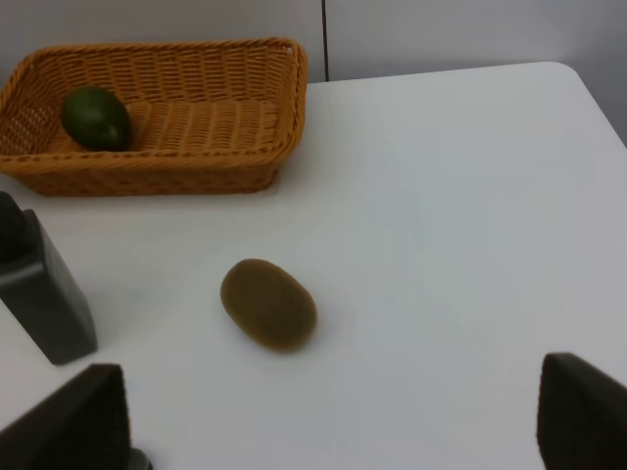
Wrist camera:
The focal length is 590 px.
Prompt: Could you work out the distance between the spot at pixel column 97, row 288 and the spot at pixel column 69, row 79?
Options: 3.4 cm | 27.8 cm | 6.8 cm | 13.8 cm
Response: 27.8 cm

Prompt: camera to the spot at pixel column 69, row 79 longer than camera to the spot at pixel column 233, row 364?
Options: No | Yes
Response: Yes

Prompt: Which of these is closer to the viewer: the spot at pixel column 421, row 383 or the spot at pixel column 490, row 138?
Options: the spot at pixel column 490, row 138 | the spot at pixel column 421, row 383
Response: the spot at pixel column 421, row 383

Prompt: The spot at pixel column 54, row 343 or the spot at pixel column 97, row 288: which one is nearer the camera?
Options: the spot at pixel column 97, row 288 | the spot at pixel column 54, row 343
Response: the spot at pixel column 54, row 343

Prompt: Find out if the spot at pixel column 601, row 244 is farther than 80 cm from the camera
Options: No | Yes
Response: No

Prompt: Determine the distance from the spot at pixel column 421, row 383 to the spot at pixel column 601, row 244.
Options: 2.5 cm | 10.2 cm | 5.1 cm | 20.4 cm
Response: 20.4 cm

